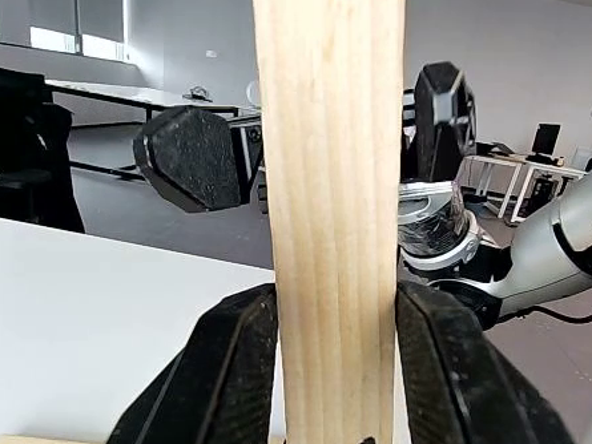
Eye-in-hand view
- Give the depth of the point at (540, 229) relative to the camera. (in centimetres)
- 32.6 centimetres
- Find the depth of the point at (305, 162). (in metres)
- 0.090 metres
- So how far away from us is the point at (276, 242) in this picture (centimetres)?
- 9.4 centimetres
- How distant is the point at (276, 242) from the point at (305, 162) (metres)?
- 0.019 metres
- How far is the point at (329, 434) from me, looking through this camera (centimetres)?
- 9.8 centimetres
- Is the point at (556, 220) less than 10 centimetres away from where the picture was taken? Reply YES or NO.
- NO
